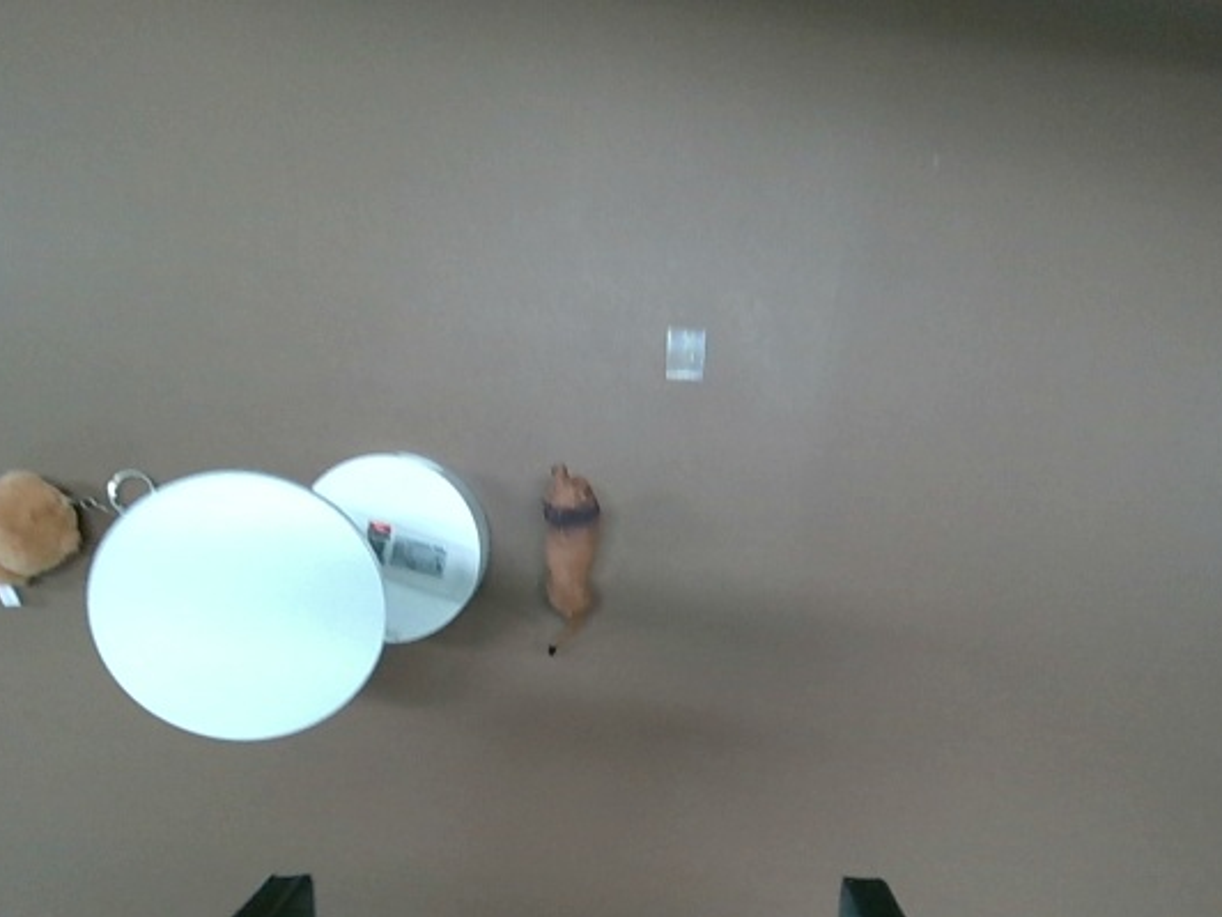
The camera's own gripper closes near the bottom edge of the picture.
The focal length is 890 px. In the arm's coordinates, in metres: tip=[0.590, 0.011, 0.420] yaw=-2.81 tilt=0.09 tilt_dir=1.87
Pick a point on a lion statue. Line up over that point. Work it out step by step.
Lion statue: pixel (570, 543)
Spot straight below the gripper: (622, 541)
Error right in the image ≈ -0.030 m
Error up in the image ≈ 0.008 m
Image right, in the arm's axes = (cos(yaw), sin(yaw)) = (cos(-2.81), sin(-2.81)) = (-0.946, -0.326)
Image up, in the arm's axes = (-sin(yaw), cos(yaw)) = (0.326, -0.946)
Move = error right · image right + error up · image up = -0.030 · (-0.946, -0.326) + 0.008 · (0.326, -0.946) = (0.031, 0.002) m
Target = tip + move = (0.590, 0.011) + (0.031, 0.002) = (0.621, 0.013) m
Distance to move = √(0.031² + 0.002²) = 0.031 m
Lined up already (within 0.02 m)? 0.031 ≥ 0.02, so no
